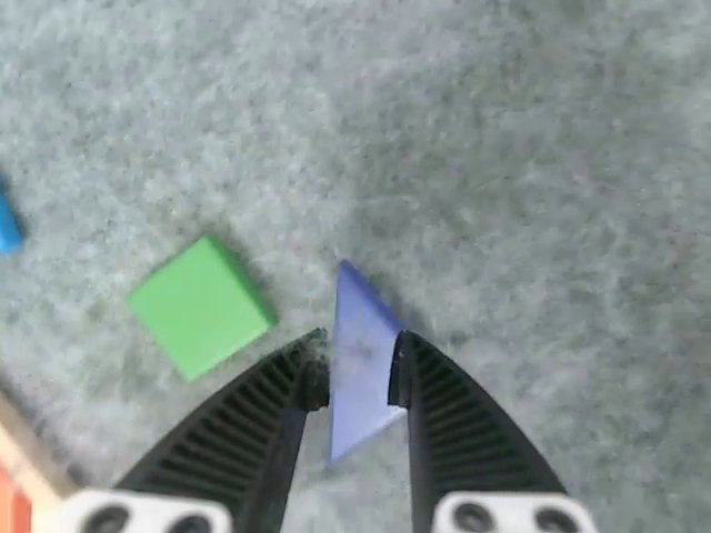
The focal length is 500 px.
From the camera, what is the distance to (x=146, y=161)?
0.167 m

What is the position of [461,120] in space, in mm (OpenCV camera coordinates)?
(29, -44, 151)

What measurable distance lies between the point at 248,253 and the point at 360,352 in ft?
0.162

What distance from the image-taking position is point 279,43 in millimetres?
157

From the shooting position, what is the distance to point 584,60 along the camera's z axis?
14.5 centimetres

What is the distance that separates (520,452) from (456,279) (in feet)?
0.240

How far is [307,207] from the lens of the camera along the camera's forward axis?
6.32 inches

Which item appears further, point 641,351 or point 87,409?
point 87,409

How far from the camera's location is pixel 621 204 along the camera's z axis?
147 mm

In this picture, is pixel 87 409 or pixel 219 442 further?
pixel 87 409

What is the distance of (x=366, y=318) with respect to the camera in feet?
0.500

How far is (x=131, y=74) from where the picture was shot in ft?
0.542

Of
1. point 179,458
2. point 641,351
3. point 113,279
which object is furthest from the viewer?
point 113,279

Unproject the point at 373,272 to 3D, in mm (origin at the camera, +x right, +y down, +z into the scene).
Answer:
(3, 2, 159)

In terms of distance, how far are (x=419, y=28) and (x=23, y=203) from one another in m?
0.146

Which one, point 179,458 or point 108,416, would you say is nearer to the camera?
point 179,458

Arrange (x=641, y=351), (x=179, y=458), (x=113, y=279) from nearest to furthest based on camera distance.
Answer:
(x=179, y=458) → (x=641, y=351) → (x=113, y=279)

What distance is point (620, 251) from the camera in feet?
0.488

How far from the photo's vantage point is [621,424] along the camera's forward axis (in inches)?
6.06

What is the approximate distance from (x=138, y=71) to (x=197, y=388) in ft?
0.351

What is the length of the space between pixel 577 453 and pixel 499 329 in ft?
0.150

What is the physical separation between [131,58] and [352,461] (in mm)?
152

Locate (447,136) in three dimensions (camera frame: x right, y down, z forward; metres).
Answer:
(0.025, -0.040, 0.152)
